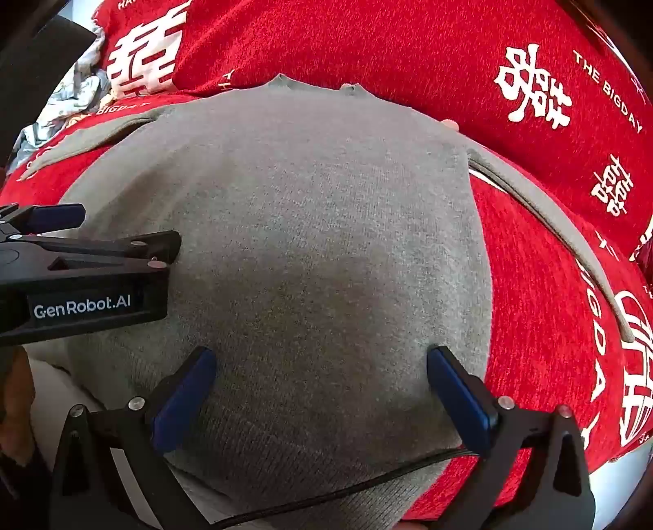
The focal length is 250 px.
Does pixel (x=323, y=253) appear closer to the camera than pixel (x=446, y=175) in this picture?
Yes
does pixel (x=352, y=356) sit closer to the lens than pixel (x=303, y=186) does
Yes
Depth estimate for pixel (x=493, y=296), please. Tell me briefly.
Estimated at 0.128 m.
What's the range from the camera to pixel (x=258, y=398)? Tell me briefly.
Close to 0.095 m.
